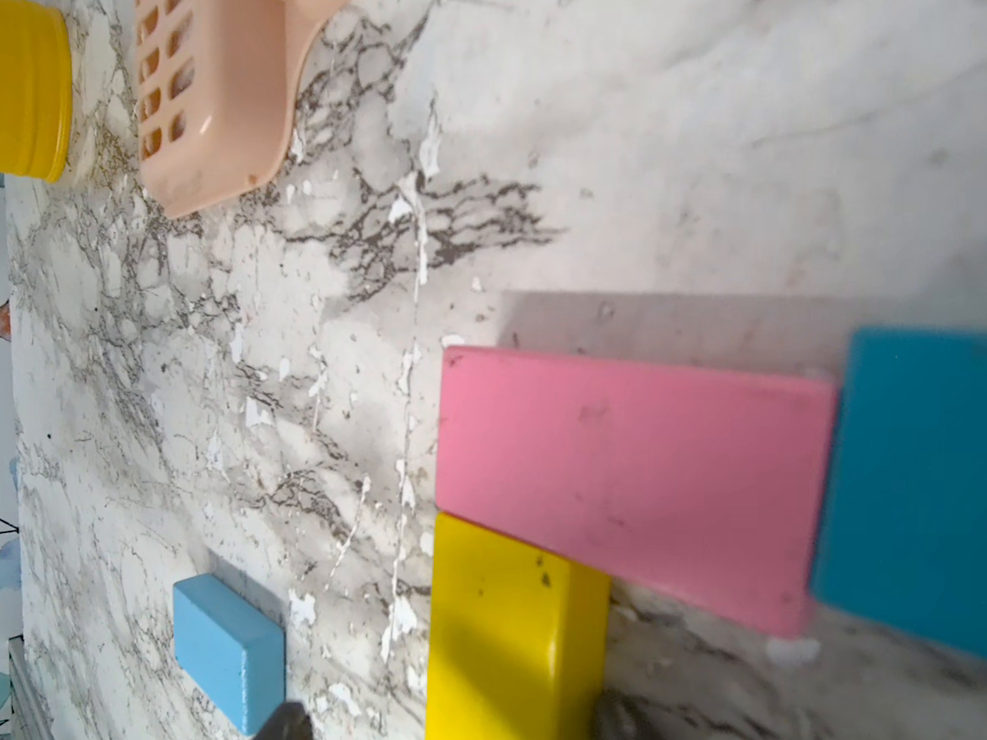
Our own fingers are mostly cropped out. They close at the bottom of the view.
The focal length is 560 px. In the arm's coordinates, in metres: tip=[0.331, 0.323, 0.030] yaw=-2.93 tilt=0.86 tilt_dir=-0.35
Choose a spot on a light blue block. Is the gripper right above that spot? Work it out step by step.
Light blue block: at (226, 638)
Spot straight below the gripper: (478, 716)
Error right in the picture ≈ -0.106 m
Error up in the picture ≈ -0.019 m (as if seen from straight overhead; perspective puts the point's pixel above the landing spot)
Picture right, in the arm's axes = (cos(yaw), sin(yaw)) = (cos(-2.93), sin(-2.93)) = (-0.978, -0.210)
Picture up, in the arm's axes = (-sin(yaw), cos(yaw)) = (0.210, -0.978)
Move = error right × picture right + error up × picture up = -0.106 × (-0.978, -0.210) + (-0.019) × (0.210, -0.978) = (0.100, 0.041) m
Target = tip + move = (0.331, 0.323) + (0.100, 0.041) = (0.431, 0.364) m
Length of the move = √(0.100² + 0.041²) = 0.108 m
Lined up (within 0.02 m)? 0.108 ≥ 0.02, so no
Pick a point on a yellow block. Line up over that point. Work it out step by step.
Yellow block: at (516, 602)
Spot straight below the gripper: (478, 716)
Error right in the picture ≈ 0.009 m
Error up in the picture ≈ 0.022 m
Picture right, in the arm's axes = (cos(yaw), sin(yaw)) = (cos(-2.93), sin(-2.93)) = (-0.978, -0.210)
Picture up, in the arm's axes = (-sin(yaw), cos(yaw)) = (0.210, -0.978)
Move = error right × picture right + error up × picture up = 0.009 × (-0.978, -0.210) + 0.022 × (0.210, -0.978) = (-0.004, -0.023) m
Target = tip + move = (0.331, 0.323) + (-0.004, -0.023) = (0.327, 0.300) m
Length of the move = √((-0.004)² + (-0.023)²) = 0.023 m
Lined up to begin with (within 0.02 m)? 0.023 ≥ 0.02, so no
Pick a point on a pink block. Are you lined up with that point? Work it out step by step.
Pink block: at (650, 470)
Spot straight below the gripper: (478, 716)
Error right in the picture ≈ 0.031 m
Error up in the picture ≈ 0.045 m
Picture right, in the arm's axes = (cos(yaw), sin(yaw)) = (cos(-2.93), sin(-2.93)) = (-0.978, -0.210)
Picture up, in the arm's axes = (-sin(yaw), cos(yaw)) = (0.210, -0.978)
Move = error right × picture right + error up × picture up = 0.031 × (-0.978, -0.210) + 0.045 × (0.210, -0.978) = (-0.021, -0.051) m
Target = tip + move = (0.331, 0.323) + (-0.021, -0.051) = (0.310, 0.272) m
Length of the move = √((-0.021)² + (-0.051)²) = 0.055 m
Lined up (within 0.02 m)? 0.055 ≥ 0.02, so no
